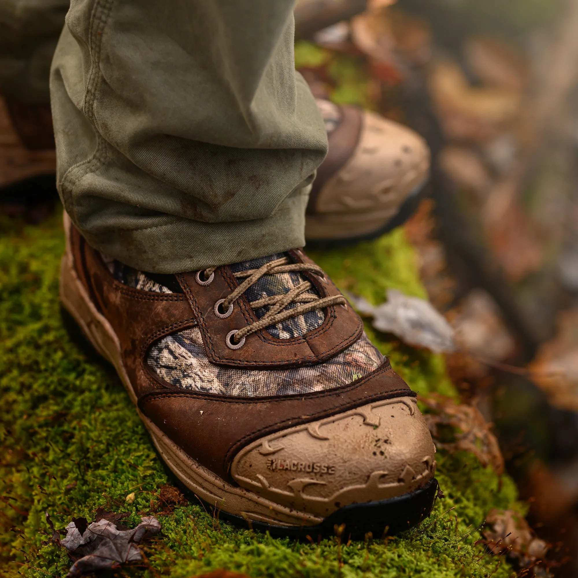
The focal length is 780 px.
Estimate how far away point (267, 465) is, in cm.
37.9
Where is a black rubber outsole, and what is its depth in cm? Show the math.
Position in the image: (353, 518)
Opposite edges: (208, 511), (430, 509)
Size in the image = √((430 - 208)² + (511 - 509)²) = 222 px
Actual size ≈ 10.9 cm
Depth = focal length · actual size / size in the image = 780 · 10.9 / 222 = 38.3 cm
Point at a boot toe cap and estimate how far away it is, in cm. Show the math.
Position in the image: (341, 459)
Opposite edges: (234, 478), (431, 442)
Size in the image = √((431 - 234)² + (478 - 442)²) = 200 px
Actual size ≈ 9.7 cm
Depth = focal length · actual size / size in the image = 780 · 9.7 / 200 = 37.8 cm
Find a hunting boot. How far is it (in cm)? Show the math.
Position in the image: (259, 390)
Opposite edges: (66, 252), (430, 509)
Size in the image = √((430 - 66)² + (509 - 252)²) = 446 px
Actual size ≈ 22.7 cm
Depth = focal length · actual size / size in the image = 780 · 22.7 / 446 = 39.7 cm
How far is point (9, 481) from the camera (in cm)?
45.6
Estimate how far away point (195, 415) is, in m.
0.399
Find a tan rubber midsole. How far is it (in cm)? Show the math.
Position in the image: (161, 442)
Opposite edges: (64, 213), (282, 525)
Size in the image = √((282 - 64)² + (525 - 213)²) = 381 px
Actual size ≈ 20.0 cm
Depth = focal length · actual size / size in the image = 780 · 20.0 / 381 = 40.9 cm
